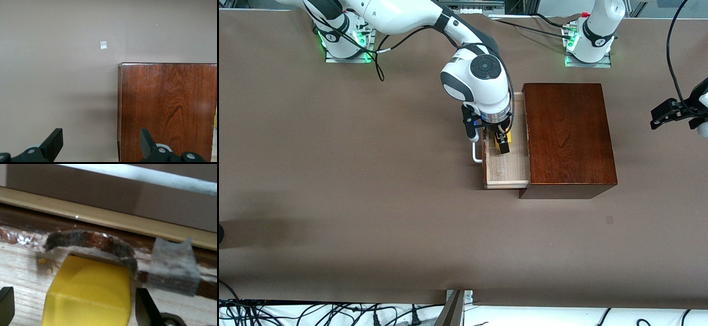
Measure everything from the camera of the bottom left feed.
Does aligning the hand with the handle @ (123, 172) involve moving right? Yes.
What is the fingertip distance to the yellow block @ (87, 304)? The Euclidean distance from the gripper fingertips to the yellow block @ (87, 304) is 4.6 centimeters.
